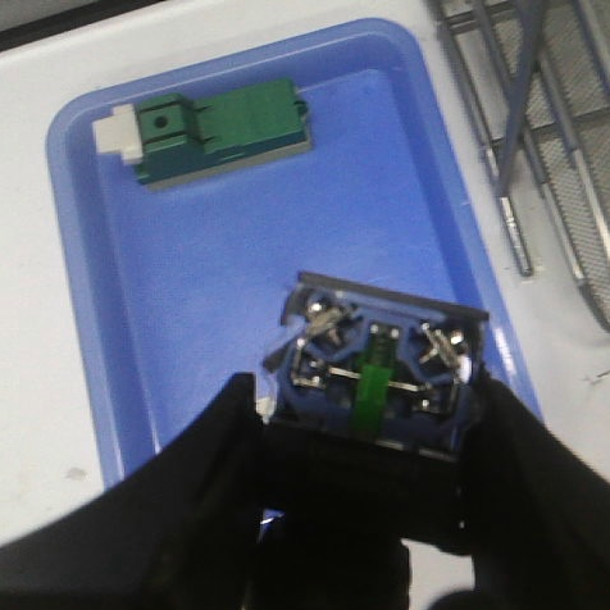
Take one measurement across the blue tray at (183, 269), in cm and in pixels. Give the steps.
Real size ≈ 26.0 cm
Opposite edges: (71, 281), (471, 210)
Size in the image = √((471 − 71)² + (281 − 210)²) = 406 px
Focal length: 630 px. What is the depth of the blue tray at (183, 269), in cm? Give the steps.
Depth = focal length × real size / size in the image = 630 × 26.0 / 406 = 40.3 cm
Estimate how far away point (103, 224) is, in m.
0.433
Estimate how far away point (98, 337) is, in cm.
39.5
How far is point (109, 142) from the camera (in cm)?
39.8
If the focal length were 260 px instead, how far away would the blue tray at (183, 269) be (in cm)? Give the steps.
Depth = focal length × real size / size in the image = 260 × 26.0 / 406 = 16.7 cm
